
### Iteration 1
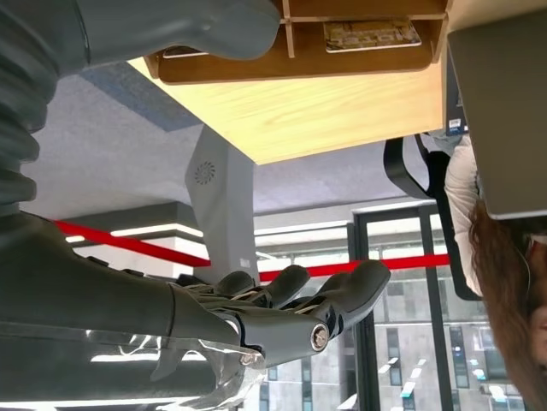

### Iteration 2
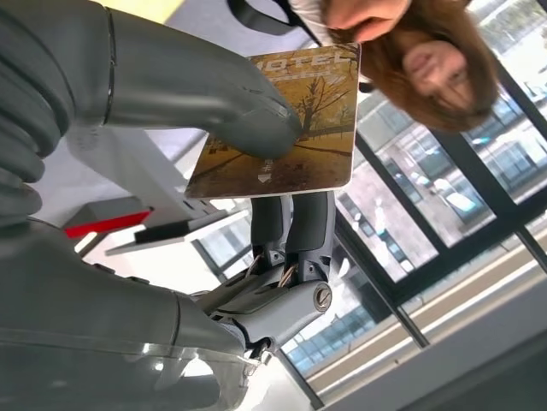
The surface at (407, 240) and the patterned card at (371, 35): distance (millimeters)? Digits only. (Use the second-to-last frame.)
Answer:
4182
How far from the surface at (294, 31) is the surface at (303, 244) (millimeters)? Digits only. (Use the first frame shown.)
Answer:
4298
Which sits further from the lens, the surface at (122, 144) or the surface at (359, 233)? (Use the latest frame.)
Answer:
surface at (359, 233)
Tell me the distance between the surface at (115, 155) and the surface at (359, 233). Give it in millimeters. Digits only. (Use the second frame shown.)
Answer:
3035
